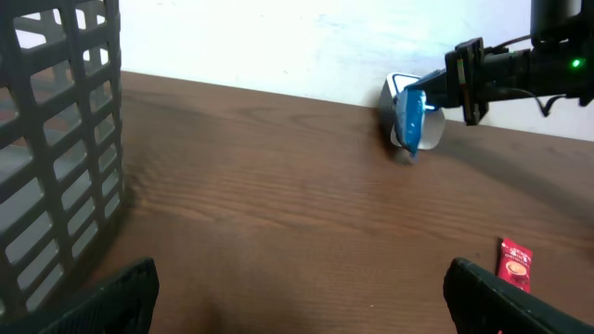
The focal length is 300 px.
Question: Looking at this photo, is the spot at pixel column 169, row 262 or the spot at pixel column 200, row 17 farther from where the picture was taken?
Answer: The spot at pixel column 200, row 17.

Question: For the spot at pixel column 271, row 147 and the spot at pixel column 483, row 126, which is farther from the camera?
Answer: The spot at pixel column 483, row 126.

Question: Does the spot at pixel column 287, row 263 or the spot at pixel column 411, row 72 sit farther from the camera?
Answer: The spot at pixel column 411, row 72.

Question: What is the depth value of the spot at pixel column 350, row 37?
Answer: 545 millimeters.

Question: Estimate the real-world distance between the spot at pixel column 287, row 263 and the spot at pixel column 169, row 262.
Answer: 104 millimeters.

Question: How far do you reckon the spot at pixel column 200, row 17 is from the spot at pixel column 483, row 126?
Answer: 613 millimeters.

